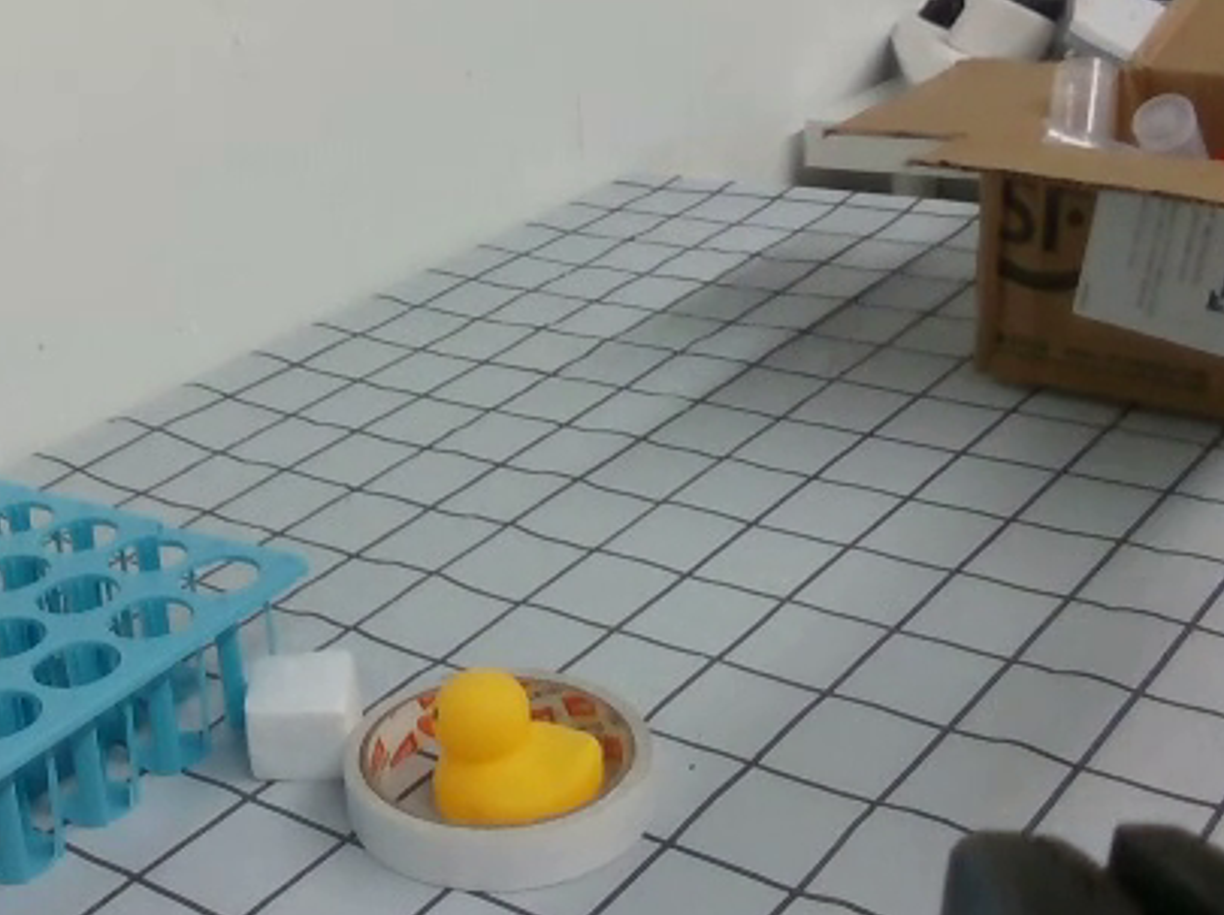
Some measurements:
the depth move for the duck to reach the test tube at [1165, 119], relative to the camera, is farther
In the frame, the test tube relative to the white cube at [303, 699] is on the right.
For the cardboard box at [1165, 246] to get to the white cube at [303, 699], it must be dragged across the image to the left.
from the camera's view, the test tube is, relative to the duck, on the right.
